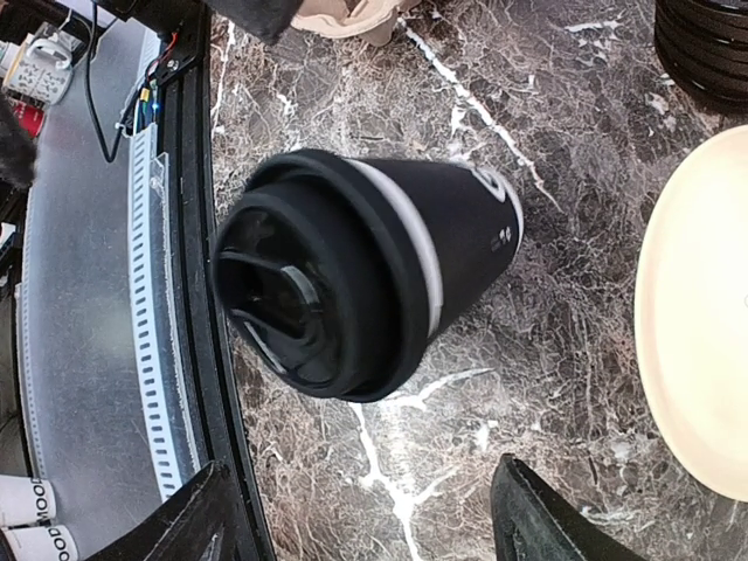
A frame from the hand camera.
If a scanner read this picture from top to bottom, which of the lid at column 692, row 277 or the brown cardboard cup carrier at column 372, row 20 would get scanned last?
The lid

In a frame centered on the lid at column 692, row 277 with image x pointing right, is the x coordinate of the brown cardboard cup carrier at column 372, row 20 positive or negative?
Negative

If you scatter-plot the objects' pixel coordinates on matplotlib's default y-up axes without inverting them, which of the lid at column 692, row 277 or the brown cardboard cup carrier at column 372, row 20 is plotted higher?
The lid

